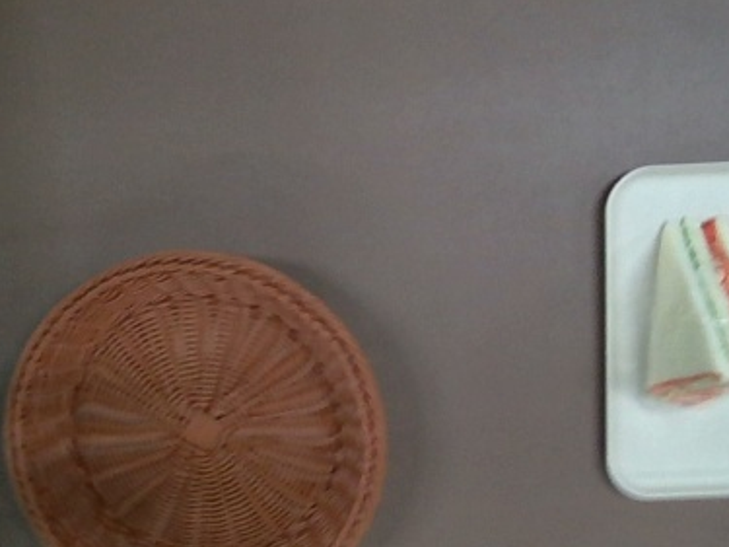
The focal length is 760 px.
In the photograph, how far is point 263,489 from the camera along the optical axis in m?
0.613

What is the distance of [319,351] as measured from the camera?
58.6 cm

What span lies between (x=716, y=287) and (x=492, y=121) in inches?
8.62

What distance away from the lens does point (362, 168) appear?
602 mm

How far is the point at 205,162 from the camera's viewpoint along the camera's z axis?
0.603 meters

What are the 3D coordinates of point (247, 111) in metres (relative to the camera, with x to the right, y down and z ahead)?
(-0.093, -0.127, 0.600)

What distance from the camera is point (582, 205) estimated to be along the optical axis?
0.601 meters

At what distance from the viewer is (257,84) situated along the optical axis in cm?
59.8

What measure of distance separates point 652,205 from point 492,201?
124mm

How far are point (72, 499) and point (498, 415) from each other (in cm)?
35.5

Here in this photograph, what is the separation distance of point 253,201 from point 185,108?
9.1 cm

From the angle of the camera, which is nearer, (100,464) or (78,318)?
(78,318)

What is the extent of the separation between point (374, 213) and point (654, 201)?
0.219 metres

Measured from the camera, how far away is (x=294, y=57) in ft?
1.956

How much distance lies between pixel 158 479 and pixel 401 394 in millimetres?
214

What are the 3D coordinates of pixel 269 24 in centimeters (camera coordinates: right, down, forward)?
(-7.5, -19.3, 59.5)

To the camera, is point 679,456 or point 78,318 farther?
point 679,456

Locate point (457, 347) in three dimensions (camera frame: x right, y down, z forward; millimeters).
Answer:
(75, 61, 613)

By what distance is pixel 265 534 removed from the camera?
613 millimetres

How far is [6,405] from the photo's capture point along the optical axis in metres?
0.621
